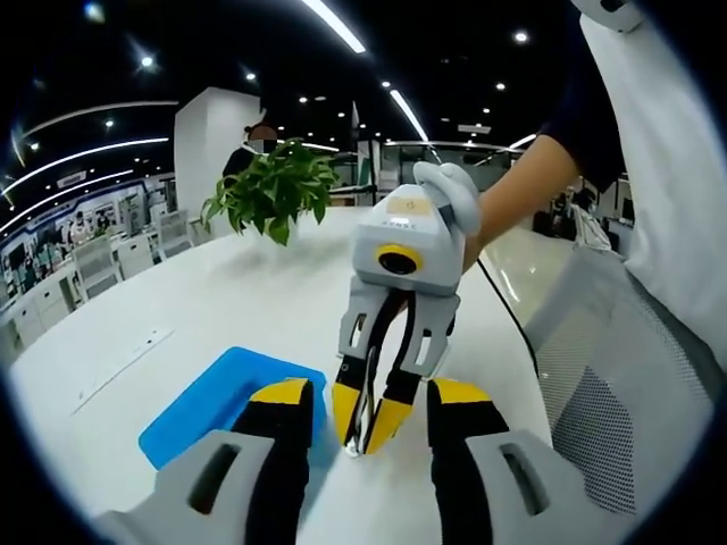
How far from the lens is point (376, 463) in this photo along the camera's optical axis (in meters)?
0.157

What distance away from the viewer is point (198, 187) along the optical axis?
2517mm

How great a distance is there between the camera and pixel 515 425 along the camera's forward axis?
0.559ft

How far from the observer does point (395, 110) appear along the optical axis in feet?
13.396

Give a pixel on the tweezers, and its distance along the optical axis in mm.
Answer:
[360,397], 150 mm

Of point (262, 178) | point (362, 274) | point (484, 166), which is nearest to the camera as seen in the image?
point (362, 274)

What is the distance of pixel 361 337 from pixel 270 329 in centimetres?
23.8

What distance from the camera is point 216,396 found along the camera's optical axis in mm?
190

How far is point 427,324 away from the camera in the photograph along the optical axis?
163 mm

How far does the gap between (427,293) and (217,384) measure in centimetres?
22.8

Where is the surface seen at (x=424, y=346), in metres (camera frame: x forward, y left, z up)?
(0.162, -0.040, -0.053)

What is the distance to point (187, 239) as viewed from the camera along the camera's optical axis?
7.112ft

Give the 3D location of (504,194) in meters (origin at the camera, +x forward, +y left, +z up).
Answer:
(0.208, -0.139, 0.080)

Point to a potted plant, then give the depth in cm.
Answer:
(273, 187), 50.7 cm

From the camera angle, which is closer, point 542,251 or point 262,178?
point 262,178

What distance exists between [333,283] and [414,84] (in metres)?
4.236

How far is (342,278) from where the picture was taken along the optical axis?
530 millimetres

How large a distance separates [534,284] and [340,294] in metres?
2.686

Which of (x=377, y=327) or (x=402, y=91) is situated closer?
(x=377, y=327)
